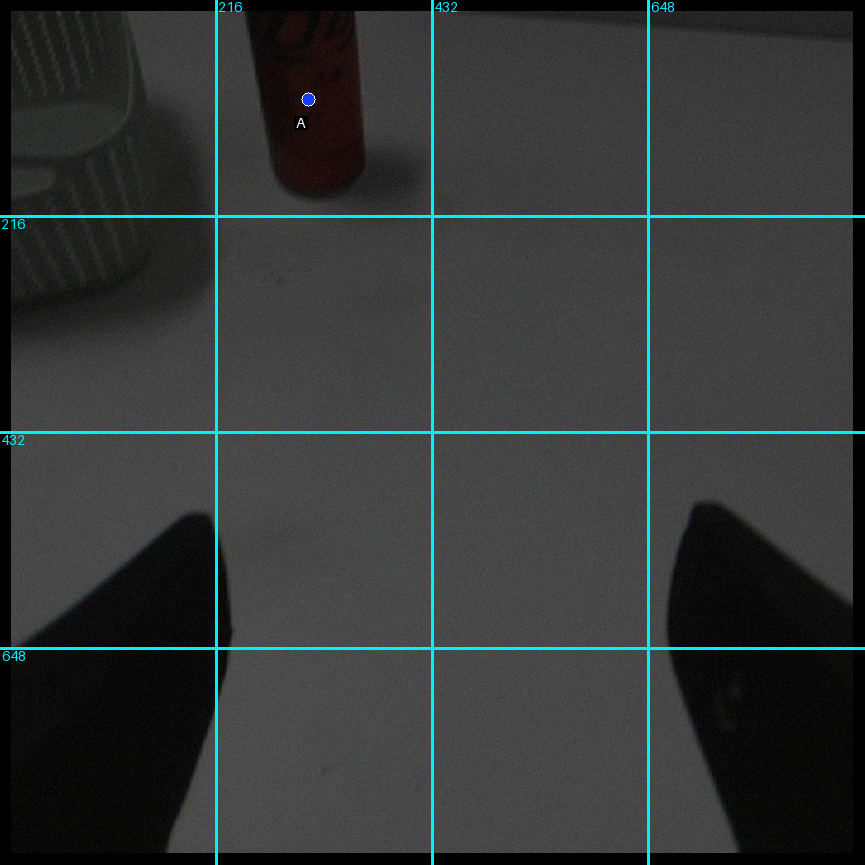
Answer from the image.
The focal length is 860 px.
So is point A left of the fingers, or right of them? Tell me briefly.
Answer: Looks like left.
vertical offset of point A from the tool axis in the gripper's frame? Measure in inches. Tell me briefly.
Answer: I'd say 1.0in up.
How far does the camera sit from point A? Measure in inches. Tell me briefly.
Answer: Approximately 19.1in.
